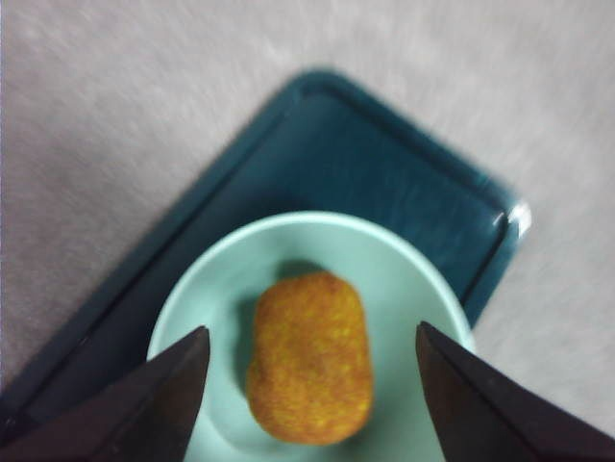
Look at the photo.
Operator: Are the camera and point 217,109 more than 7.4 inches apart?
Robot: yes
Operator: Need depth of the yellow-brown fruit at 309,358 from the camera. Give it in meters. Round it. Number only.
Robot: 0.17
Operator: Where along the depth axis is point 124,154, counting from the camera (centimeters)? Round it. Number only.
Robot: 24
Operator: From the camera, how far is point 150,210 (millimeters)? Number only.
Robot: 233
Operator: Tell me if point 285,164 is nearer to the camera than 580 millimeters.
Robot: yes
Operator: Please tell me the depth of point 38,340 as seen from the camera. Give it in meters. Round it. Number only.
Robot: 0.21
